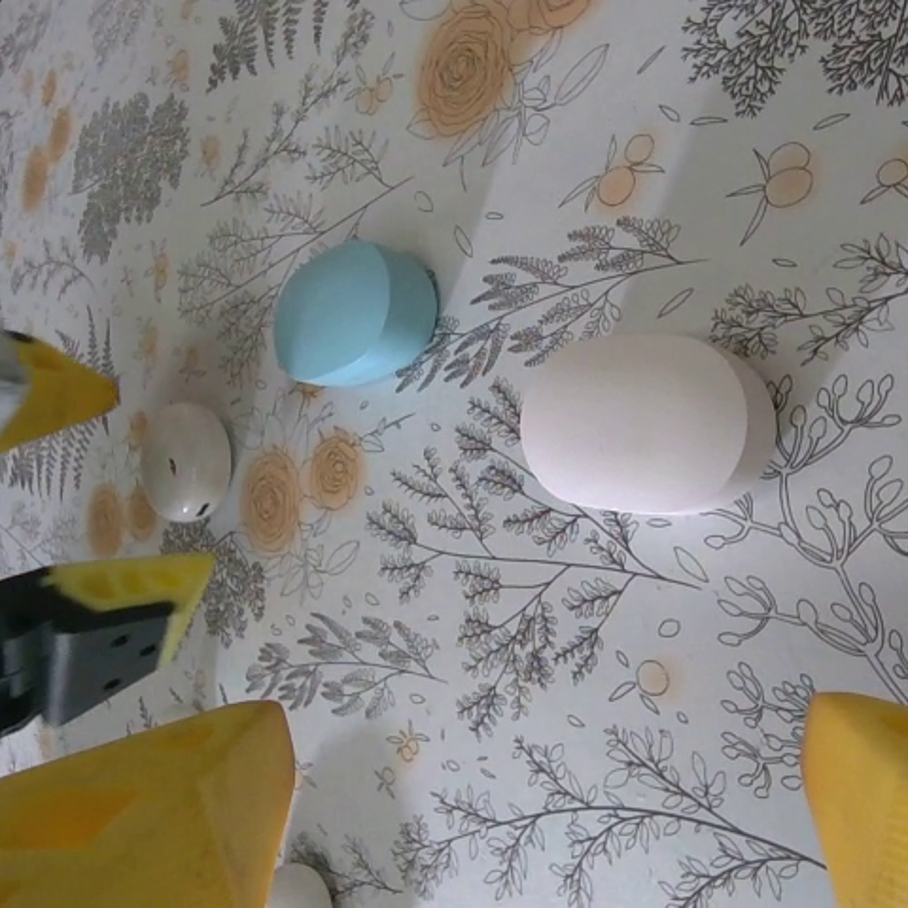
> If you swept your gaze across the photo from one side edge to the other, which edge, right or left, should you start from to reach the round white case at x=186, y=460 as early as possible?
left
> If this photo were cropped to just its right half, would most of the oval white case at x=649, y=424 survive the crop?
yes
